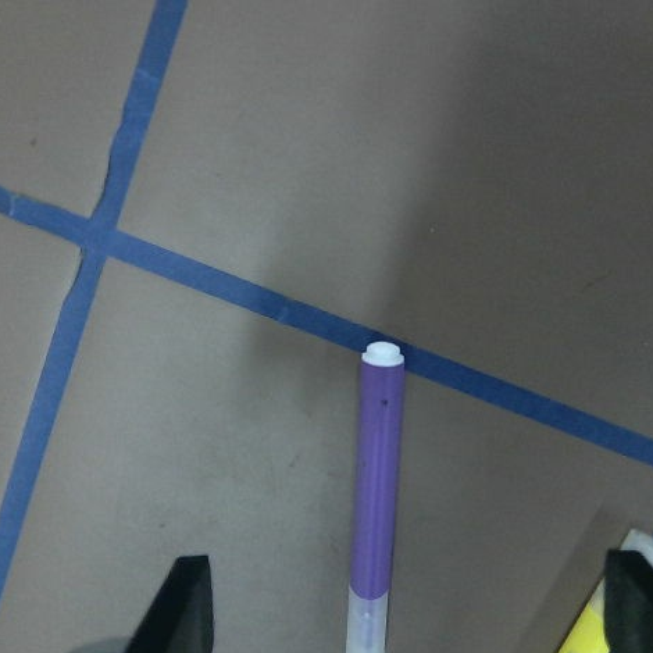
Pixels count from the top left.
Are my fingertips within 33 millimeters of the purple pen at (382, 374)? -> No
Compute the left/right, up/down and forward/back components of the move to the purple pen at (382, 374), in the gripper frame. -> 3 millimeters left; 36 millimeters up; 71 millimeters forward
